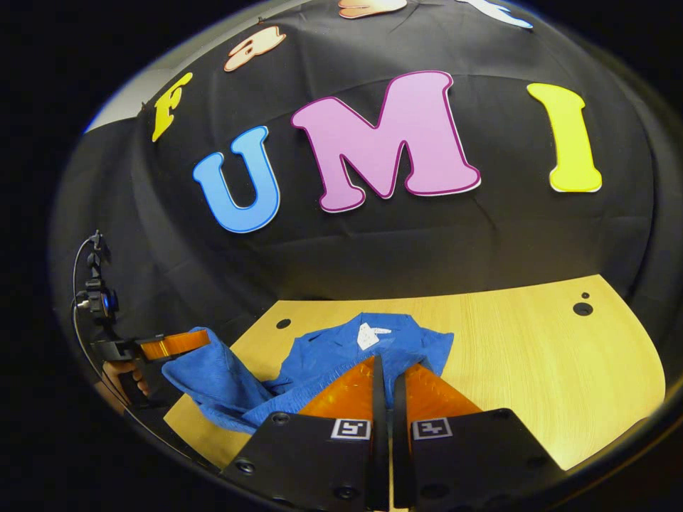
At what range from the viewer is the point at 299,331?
2.112ft

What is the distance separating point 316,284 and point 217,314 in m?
0.578

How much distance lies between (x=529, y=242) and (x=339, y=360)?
53.9cm

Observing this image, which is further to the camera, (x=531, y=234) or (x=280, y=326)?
(x=280, y=326)

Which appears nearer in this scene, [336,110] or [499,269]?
[336,110]

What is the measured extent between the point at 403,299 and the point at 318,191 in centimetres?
41.0

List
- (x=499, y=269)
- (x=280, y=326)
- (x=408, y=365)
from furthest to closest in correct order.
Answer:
1. (x=280, y=326)
2. (x=499, y=269)
3. (x=408, y=365)

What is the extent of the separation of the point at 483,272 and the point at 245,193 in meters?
0.691

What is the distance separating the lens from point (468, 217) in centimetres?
42.5

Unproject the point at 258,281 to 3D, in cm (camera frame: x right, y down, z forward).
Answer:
(-32.1, 10.9, 83.4)

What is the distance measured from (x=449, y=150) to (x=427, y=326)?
444 mm

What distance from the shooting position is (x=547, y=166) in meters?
0.278

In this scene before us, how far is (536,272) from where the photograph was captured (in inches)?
16.54

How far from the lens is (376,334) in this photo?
522 mm

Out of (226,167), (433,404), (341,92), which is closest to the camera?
(433,404)

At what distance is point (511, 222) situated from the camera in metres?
0.386

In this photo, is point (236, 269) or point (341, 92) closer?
point (341, 92)

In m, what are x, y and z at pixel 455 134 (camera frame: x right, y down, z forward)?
(0.202, -0.265, 0.333)

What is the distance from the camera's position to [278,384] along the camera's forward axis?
425 millimetres

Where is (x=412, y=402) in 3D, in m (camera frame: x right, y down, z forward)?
(0.028, 0.072, 0.076)

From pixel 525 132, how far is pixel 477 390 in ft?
1.797

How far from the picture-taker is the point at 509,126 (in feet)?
0.902

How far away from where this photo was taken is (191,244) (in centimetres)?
85.8
